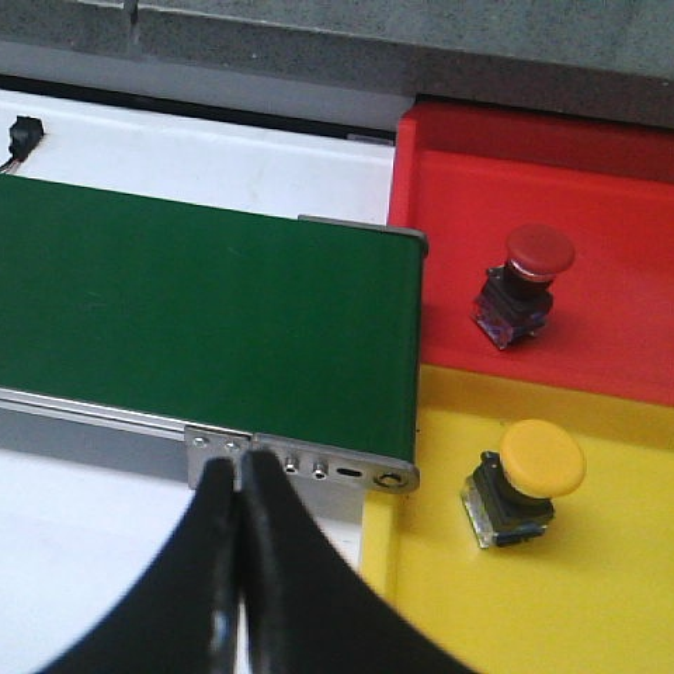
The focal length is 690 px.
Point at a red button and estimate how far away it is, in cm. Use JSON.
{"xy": [539, 249], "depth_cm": 39.5}
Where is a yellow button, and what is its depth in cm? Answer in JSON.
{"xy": [542, 459], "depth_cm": 31.7}
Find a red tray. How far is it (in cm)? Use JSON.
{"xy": [480, 172], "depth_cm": 54.8}
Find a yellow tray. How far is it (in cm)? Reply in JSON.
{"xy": [593, 596], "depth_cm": 35.2}
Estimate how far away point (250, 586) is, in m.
0.09
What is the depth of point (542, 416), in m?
0.41
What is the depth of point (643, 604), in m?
0.35
